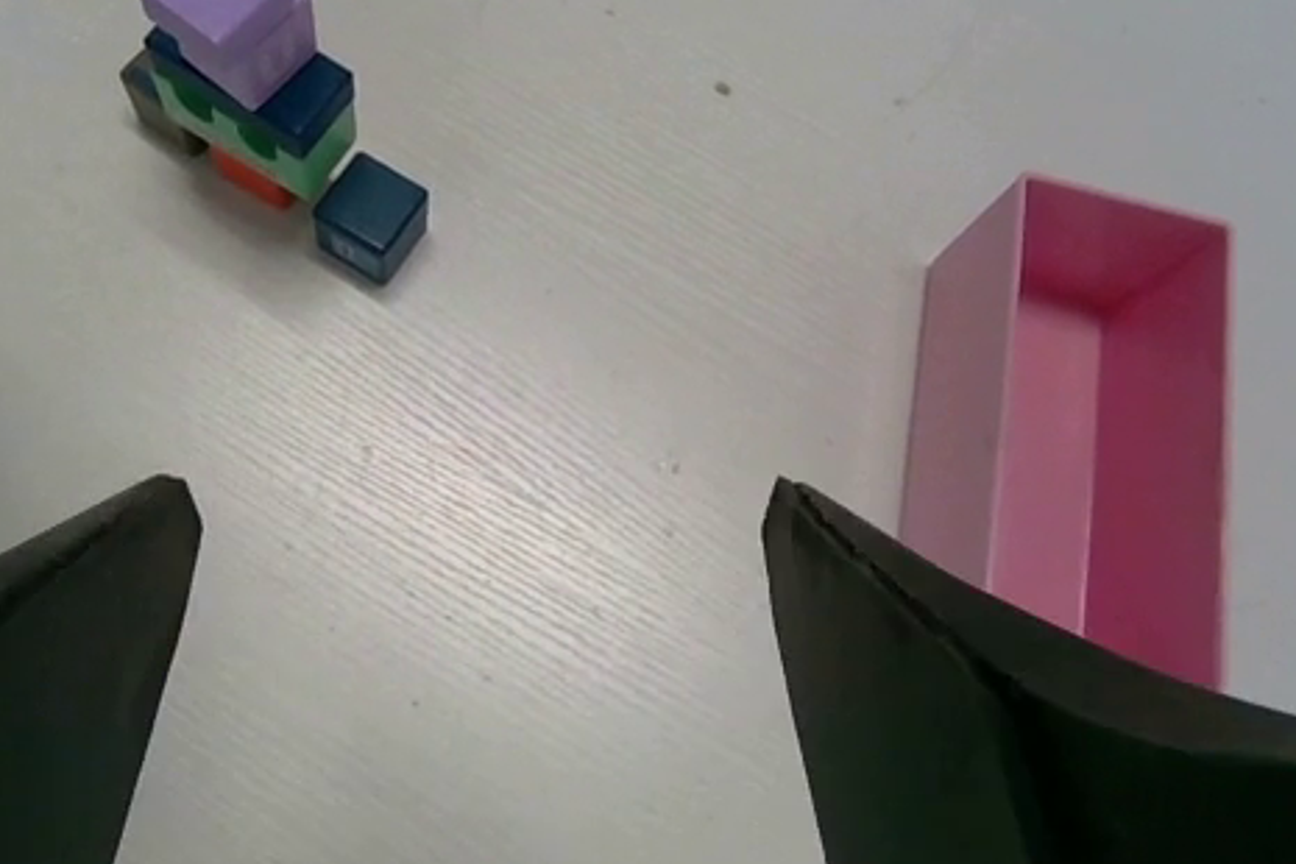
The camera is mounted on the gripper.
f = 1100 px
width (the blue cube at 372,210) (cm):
3.4
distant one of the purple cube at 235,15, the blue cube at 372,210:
blue cube
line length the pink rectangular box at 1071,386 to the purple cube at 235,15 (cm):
32.3
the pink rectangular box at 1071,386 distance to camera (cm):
41.0
